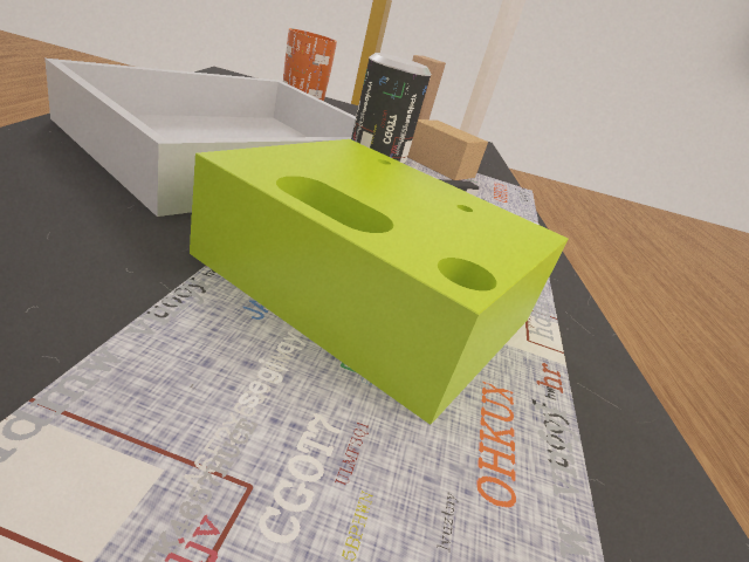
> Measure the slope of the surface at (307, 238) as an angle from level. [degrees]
90 degrees
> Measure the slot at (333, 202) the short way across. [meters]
0.035 m
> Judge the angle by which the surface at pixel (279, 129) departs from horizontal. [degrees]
1 degree
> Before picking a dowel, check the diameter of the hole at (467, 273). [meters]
0.030 m
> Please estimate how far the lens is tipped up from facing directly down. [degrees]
61 degrees
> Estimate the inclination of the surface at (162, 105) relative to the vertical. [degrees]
0 degrees
